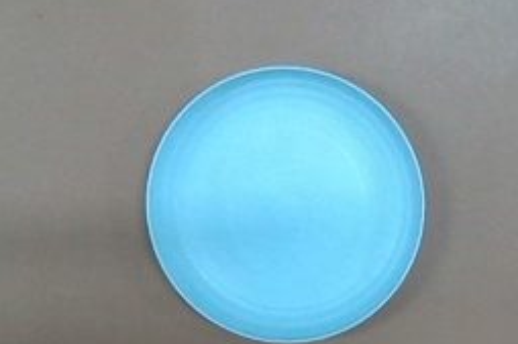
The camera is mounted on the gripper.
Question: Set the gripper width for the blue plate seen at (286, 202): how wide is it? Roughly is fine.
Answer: Approx. 20 cm.

